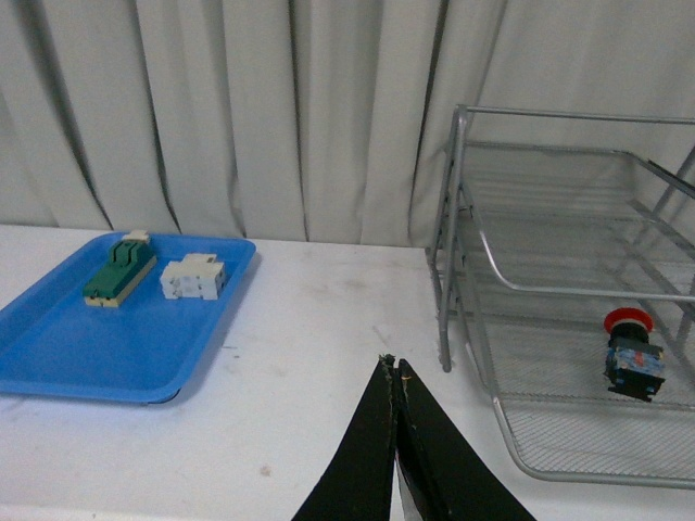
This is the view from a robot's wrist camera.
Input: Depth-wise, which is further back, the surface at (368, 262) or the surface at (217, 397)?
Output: It would be the surface at (368, 262).
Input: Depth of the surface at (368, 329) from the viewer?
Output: I'd estimate 551 mm.
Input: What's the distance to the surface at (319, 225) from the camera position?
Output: Estimated at 710 mm.
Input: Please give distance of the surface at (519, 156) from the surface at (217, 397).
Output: Around 508 mm.
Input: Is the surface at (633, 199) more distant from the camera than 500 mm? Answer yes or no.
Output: Yes.
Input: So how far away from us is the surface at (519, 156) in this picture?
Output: Approximately 615 mm.
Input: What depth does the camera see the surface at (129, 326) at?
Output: Its depth is about 551 mm.
